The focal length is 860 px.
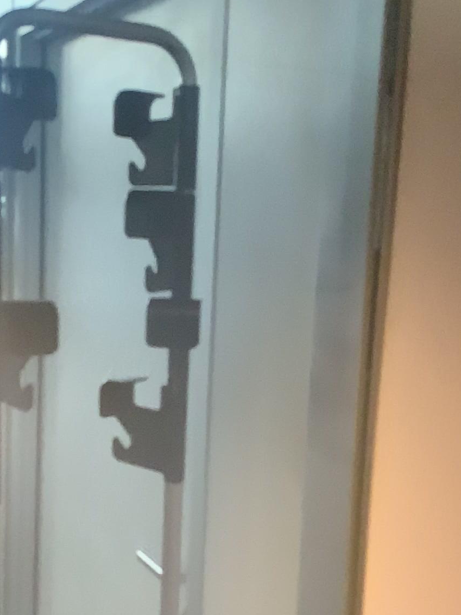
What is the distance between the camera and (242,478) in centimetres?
120

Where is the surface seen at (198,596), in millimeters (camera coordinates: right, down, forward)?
(-52, 477, 1397)

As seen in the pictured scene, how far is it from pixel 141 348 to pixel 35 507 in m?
0.55

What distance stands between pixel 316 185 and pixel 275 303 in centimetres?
18

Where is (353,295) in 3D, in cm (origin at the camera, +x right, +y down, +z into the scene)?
(13, -1, 93)

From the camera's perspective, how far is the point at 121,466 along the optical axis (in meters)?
1.78

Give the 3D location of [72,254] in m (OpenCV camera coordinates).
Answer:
(-0.32, -0.11, 1.72)

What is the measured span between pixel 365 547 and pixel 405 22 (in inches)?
22.0

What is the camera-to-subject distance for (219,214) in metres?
1.29

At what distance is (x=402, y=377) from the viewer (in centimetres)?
95

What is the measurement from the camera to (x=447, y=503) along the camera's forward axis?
101cm

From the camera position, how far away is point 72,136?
5.84ft

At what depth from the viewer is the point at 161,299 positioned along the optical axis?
55.9 inches

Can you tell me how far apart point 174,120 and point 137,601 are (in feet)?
3.16

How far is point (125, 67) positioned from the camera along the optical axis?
1.73 meters

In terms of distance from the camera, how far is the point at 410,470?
38.2 inches
